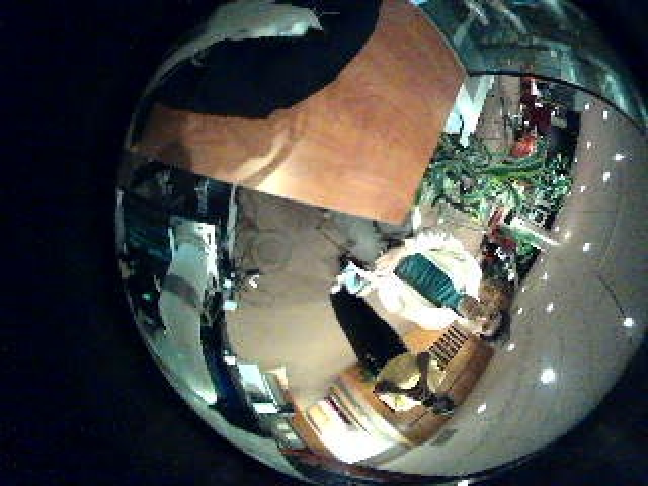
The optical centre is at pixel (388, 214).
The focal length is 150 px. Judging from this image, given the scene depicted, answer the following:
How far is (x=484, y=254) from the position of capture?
4986 millimetres

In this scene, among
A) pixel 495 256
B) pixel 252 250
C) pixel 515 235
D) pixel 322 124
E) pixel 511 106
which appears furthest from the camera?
pixel 495 256

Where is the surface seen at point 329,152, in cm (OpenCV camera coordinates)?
(-11.4, -11.6, 26.6)

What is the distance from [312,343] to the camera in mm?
1544

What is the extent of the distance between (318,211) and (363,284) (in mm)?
779

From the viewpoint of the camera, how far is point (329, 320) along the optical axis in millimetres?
1563

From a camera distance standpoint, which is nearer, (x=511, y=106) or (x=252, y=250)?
(x=252, y=250)

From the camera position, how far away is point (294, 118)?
20.3cm

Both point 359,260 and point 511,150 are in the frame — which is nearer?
point 359,260

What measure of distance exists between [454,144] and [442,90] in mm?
403

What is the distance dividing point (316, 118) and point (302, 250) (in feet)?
3.622

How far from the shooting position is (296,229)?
3.250ft

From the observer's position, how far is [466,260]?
2.556ft

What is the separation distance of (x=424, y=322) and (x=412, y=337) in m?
4.168

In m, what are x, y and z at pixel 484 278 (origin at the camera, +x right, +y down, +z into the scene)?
(4.275, 2.867, 5.743)

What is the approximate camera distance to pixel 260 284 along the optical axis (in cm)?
91.1

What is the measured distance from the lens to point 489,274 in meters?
5.561

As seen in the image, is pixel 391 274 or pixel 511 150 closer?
pixel 391 274

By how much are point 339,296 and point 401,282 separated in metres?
0.989

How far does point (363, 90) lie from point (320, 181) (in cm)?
20.4

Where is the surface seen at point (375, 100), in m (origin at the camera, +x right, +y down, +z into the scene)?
(-0.028, -0.240, 0.274)

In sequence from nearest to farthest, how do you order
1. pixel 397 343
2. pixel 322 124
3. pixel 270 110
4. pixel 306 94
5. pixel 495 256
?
pixel 270 110 → pixel 306 94 → pixel 322 124 → pixel 397 343 → pixel 495 256

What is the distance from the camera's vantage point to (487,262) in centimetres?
535.9
